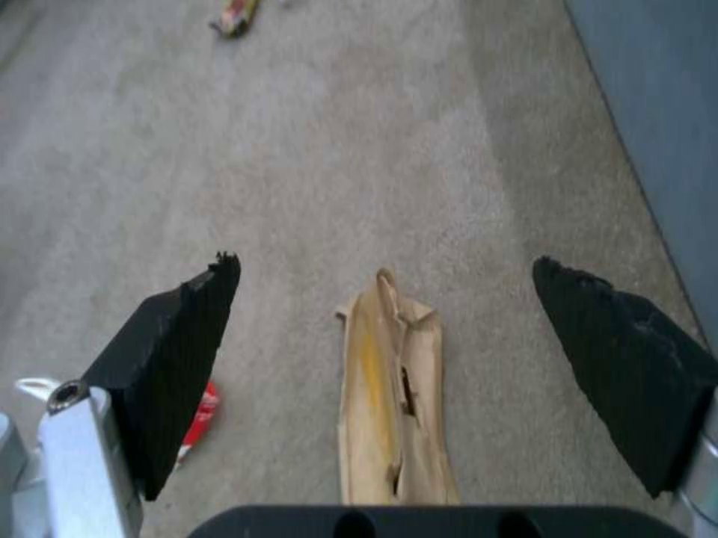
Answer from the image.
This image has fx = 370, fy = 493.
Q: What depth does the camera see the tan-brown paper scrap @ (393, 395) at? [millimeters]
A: About 261 millimeters.
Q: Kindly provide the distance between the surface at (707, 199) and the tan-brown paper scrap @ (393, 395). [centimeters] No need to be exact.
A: About 25 centimeters.
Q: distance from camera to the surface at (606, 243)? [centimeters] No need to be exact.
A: About 33 centimeters.
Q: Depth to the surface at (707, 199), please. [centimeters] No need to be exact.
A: About 26 centimeters.
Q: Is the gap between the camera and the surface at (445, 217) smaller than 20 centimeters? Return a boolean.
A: False
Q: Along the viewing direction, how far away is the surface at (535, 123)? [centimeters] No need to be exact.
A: About 41 centimeters.
